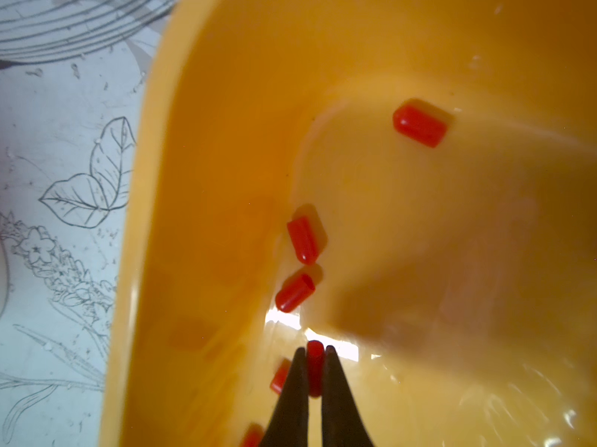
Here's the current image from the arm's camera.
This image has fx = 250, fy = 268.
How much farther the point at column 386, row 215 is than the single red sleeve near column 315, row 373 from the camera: 2.0 cm.
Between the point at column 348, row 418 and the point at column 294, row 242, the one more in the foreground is the point at column 348, row 418.
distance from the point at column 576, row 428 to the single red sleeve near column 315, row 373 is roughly 11.5 cm
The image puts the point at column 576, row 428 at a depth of 9.8 cm.
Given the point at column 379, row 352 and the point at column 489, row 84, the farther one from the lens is the point at column 379, row 352.
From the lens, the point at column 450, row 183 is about 9.5 cm away.
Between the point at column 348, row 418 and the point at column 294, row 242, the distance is 6.0 cm.
